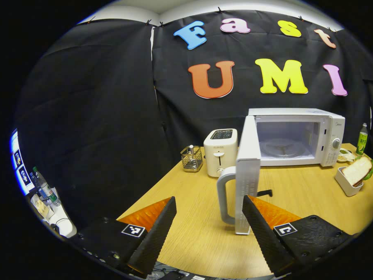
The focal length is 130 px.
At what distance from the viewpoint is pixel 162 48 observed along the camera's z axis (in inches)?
30.77

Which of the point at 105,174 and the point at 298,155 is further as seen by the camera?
the point at 105,174

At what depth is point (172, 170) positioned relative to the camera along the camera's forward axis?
23.60 inches

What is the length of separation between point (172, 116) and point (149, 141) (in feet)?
0.807

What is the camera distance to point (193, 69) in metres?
0.772

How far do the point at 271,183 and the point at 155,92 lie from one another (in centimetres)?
89.7

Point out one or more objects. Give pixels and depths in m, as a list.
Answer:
- white toaster (220, 151): 0.427 m
- white boxy microwave oven (295, 134): 0.481 m
- light wooden table (196, 236): 0.239 m
- white microwave door (249, 174): 0.137 m

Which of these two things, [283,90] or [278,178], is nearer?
[278,178]

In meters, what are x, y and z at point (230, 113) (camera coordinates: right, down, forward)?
(0.268, -0.190, 0.773)

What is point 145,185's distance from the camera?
83.7 cm

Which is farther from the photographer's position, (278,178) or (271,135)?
(271,135)

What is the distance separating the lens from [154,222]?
88 mm

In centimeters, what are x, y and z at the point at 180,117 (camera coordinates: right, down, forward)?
(-4.6, -17.9, 89.3)

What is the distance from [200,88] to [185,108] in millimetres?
176

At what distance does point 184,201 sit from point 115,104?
0.688m

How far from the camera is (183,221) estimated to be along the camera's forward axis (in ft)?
0.968

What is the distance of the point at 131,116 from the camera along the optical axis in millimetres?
757

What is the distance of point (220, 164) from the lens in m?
0.443
